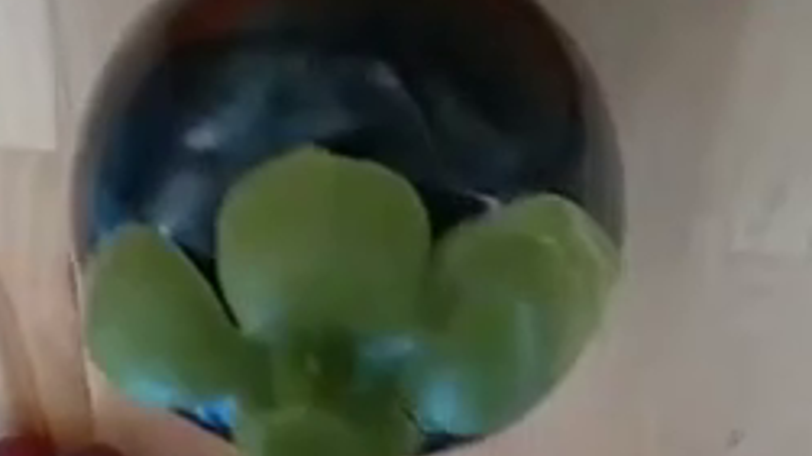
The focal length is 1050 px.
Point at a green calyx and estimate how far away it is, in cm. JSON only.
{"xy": [341, 205], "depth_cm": 9.3}
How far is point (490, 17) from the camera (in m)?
0.109
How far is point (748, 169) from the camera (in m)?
0.137
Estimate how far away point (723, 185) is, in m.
0.139
